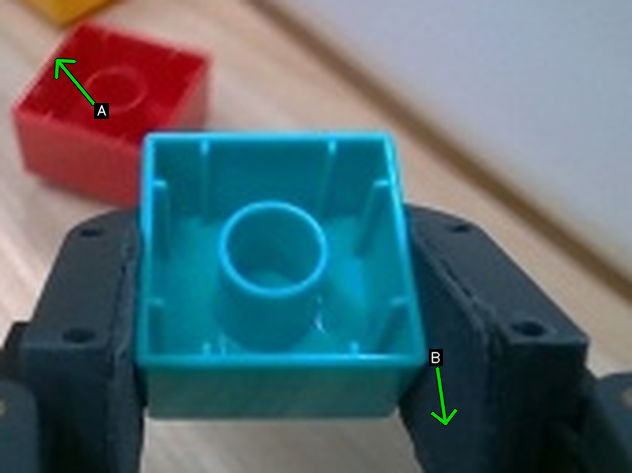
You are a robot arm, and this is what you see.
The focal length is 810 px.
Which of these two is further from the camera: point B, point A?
Point A.
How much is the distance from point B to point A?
Approximately 0.12 m.
